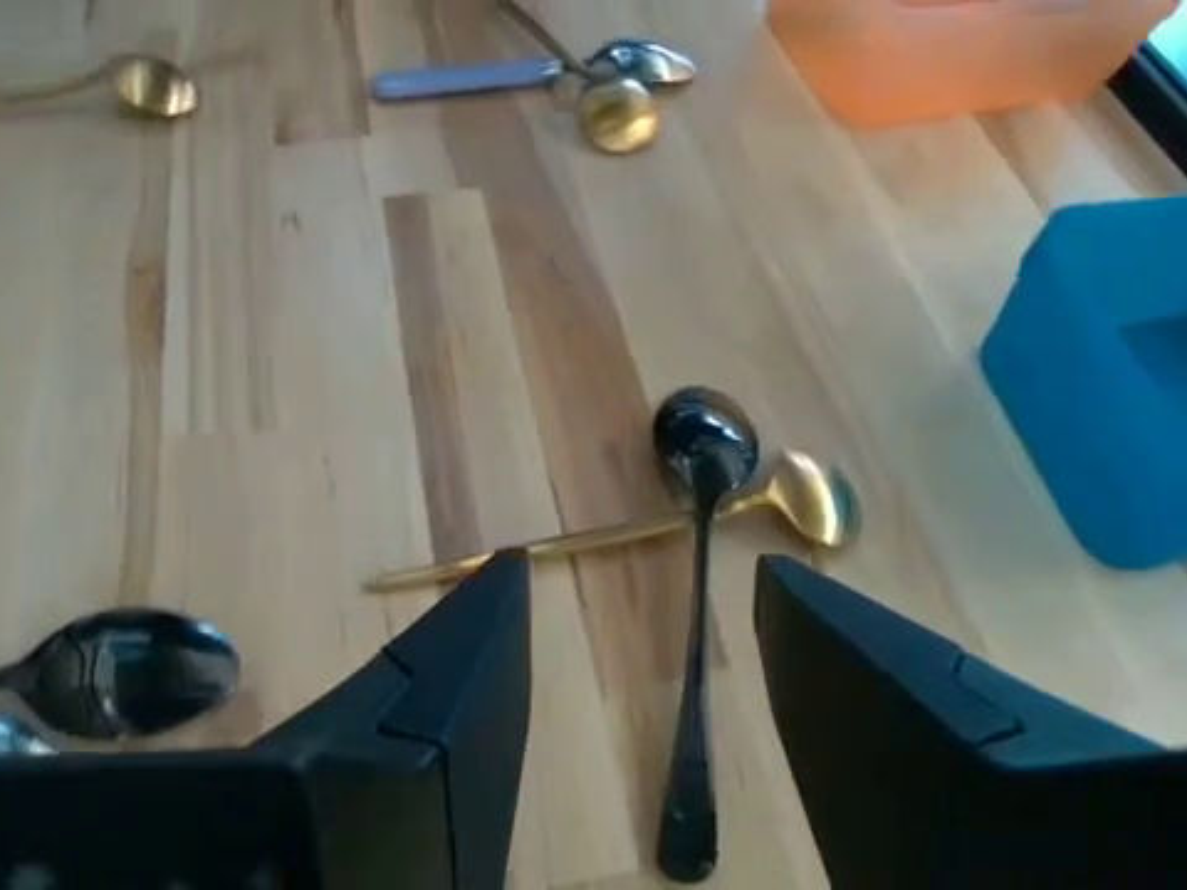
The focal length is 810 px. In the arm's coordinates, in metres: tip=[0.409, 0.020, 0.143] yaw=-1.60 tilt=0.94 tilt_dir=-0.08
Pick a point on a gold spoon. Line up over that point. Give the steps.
Gold spoon: at (802, 490)
Where the gripper would land: (590, 791)
Error right in the image ≈ 0.075 m
Error up in the image ≈ 0.100 m
Image right, in the arm's axes = (cos(yaw), sin(yaw)) = (cos(-1.60), sin(-1.60)) = (-0.029, -1.000)
Image up, in the arm's axes = (-sin(yaw), cos(yaw)) = (1.000, -0.029)
Move = error right * image right + error up * image up = 0.075 * (-0.029, -1.000) + 0.100 * (1.000, -0.029) = (0.098, -0.078) m
Goal = tip + move = (0.409, 0.020) + (0.098, -0.078) = (0.507, -0.058) m
Length of the move = sqrt(0.098^2 + (-0.078)^2) = 0.125 m
Lined up before moving (within 0.02 m)? 0.125 >= 0.02, so no
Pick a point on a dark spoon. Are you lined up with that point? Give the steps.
Dark spoon: at (703, 431)
Where the gripper would land: (590, 791)
Error right in the image ≈ 0.039 m
Error up in the image ≈ 0.121 m
Image right, in the arm's axes = (cos(yaw), sin(yaw)) = (cos(-1.60), sin(-1.60)) = (-0.029, -1.000)
Image up, in the arm's axes = (-sin(yaw), cos(yaw)) = (1.000, -0.029)
Move = error right * image right + error up * image up = 0.039 * (-0.029, -1.000) + 0.121 * (1.000, -0.029) = (0.120, -0.043) m
Goal = tip + move = (0.409, 0.020) + (0.120, -0.043) = (0.529, -0.023) m
Length of the move = sqrt(0.120^2 + (-0.043)^2) = 0.127 m
Lined up (within 0.02 m)? 0.127 >= 0.02, so no
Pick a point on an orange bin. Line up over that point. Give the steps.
Orange bin: at (901, 60)
Where the gripper would land: (590, 791)
Error right in the image ≈ 0.149 m
Error up in the image ≈ 0.326 m
Image right, in the arm's axes = (cos(yaw), sin(yaw)) = (cos(-1.60), sin(-1.60)) = (-0.029, -1.000)
Image up, in the arm's axes = (-sin(yaw), cos(yaw)) = (1.000, -0.029)
Move = error right * image right + error up * image up = 0.149 * (-0.029, -1.000) + 0.326 * (1.000, -0.029) = (0.322, -0.158) m
Goal = tip + move = (0.409, 0.020) + (0.322, -0.158) = (0.731, -0.138) m
Length of the move = sqrt(0.322^2 + (-0.158)^2) = 0.359 m
Lined up before moving (within 0.02 m)? 0.359 >= 0.02, so no
